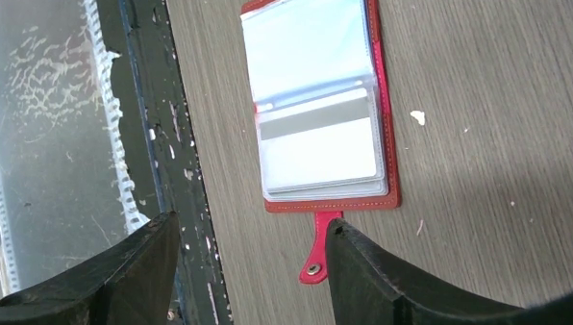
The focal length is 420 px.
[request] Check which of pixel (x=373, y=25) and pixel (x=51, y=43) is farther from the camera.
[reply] pixel (x=51, y=43)
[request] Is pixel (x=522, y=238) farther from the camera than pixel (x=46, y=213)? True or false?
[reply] false
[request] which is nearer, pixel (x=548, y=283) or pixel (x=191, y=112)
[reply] pixel (x=548, y=283)
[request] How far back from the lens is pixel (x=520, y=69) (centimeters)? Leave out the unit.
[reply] 21.7
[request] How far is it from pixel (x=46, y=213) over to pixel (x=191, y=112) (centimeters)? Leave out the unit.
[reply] 32.2
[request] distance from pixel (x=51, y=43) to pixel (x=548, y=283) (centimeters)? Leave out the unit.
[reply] 55.7
